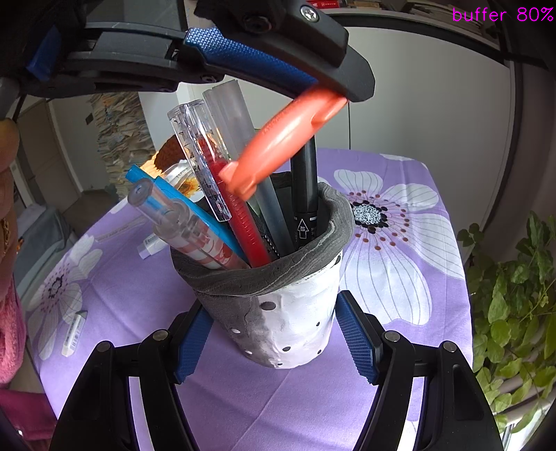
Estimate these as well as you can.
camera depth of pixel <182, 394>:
10.7 cm.
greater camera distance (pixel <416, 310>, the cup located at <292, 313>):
Pixel <416, 310>.
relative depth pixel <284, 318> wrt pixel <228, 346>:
-6.2 cm.
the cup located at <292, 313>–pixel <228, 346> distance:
9.1 cm.
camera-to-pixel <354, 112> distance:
48.4 cm.
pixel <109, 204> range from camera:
164.1 cm.
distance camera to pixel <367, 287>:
15.7 cm.
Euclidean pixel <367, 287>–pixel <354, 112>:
51.9 cm.
